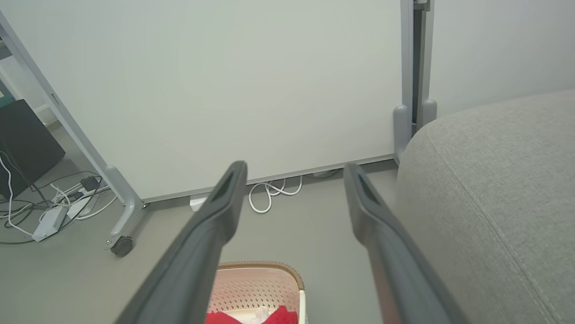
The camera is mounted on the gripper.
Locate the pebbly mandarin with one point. I can't spot any pebbly mandarin.
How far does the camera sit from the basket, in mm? Around 510 mm.
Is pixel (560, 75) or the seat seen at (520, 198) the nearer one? The seat seen at (520, 198).
